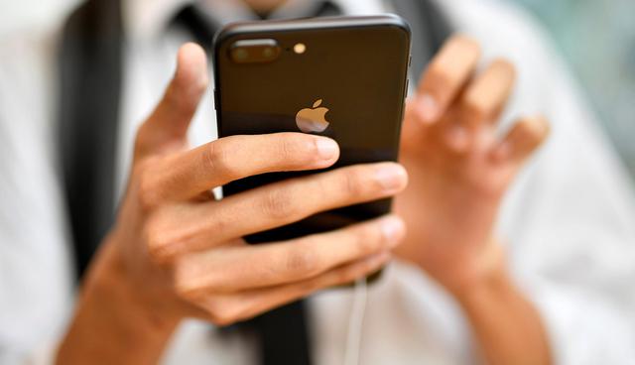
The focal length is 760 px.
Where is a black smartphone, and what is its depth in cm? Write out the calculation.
Position in the image: (316, 96)
Edges: (248, 23), (389, 209)
Apparent size = sqrt((389 - 248)**2 + (209 - 23)**2) = 233 px
True size ~ 9.3 cm
Distance from the camera = focal length * true size / apparent size = 760 * 9.3 / 233 = 30.3 cm
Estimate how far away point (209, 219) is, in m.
0.310
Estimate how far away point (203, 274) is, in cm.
32.8
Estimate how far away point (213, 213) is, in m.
0.310
